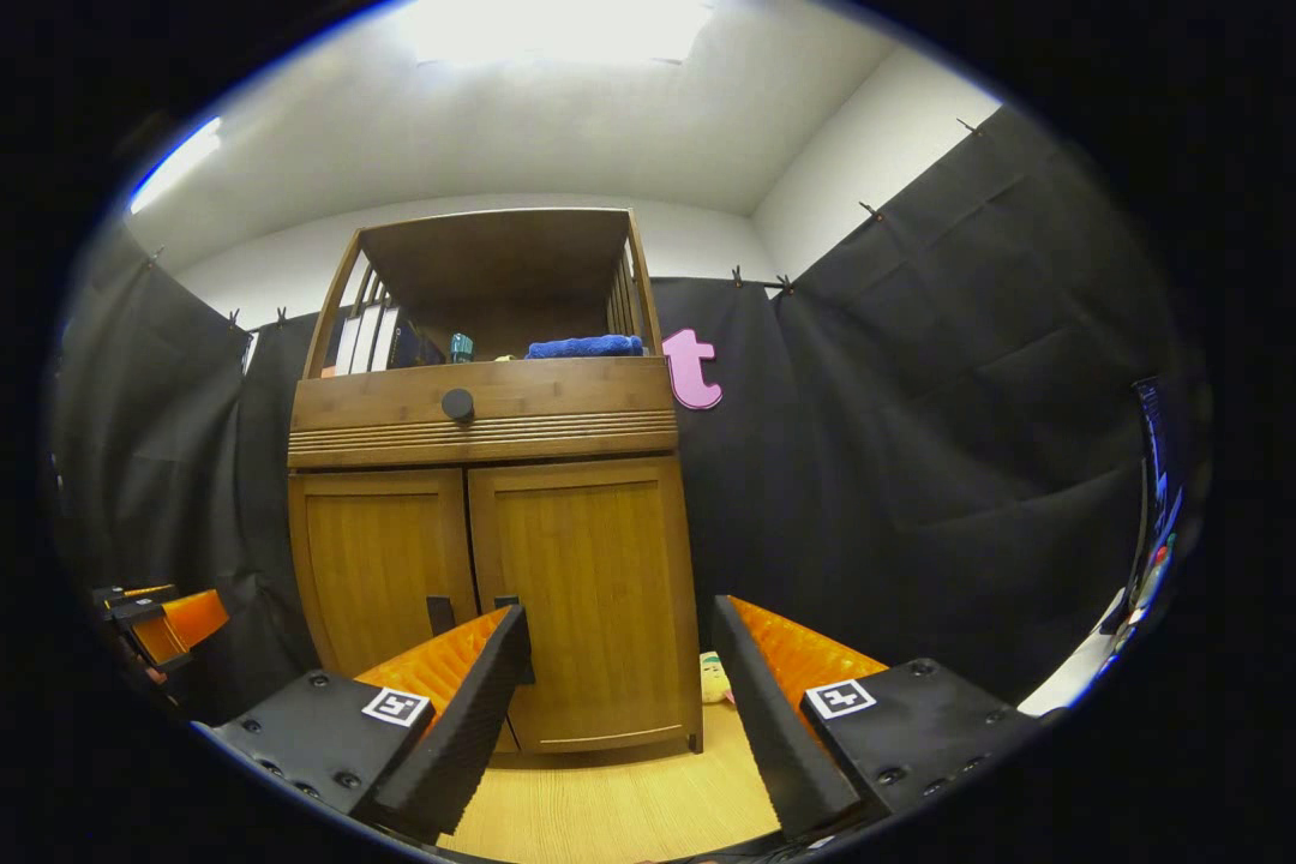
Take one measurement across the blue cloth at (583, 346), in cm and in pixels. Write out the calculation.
Real span ≈ 17.8 cm
Endpoints: (528, 348), (641, 345)
Span in pixels = √((641 - 528)² + (348 - 345)²) = 113 px
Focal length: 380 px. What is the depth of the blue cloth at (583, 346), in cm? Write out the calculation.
Depth = focal length · real span / span in pixels = 380 · 17.8 / 113 = 59.9 cm
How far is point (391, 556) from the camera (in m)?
0.441
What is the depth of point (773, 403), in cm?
129.5
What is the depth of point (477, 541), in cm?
46.0
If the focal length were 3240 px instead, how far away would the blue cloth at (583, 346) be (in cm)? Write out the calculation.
Depth = focal length · real span / span in pixels = 3240 · 17.8 / 113 = 510.4 cm
